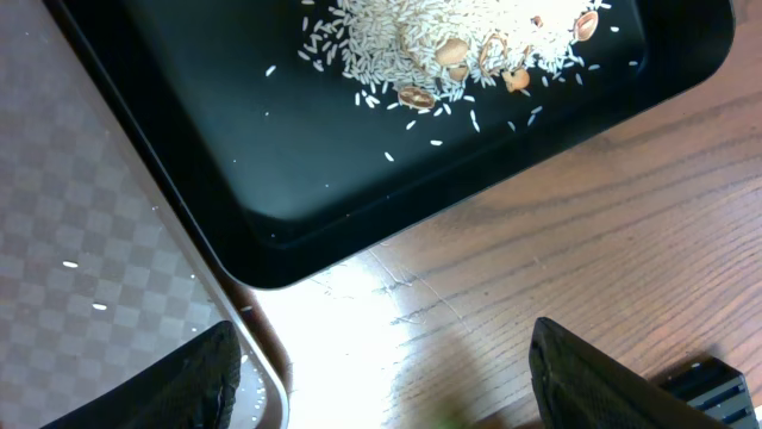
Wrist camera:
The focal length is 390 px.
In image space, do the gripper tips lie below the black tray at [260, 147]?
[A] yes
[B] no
A
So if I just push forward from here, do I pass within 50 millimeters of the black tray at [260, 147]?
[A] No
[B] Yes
A
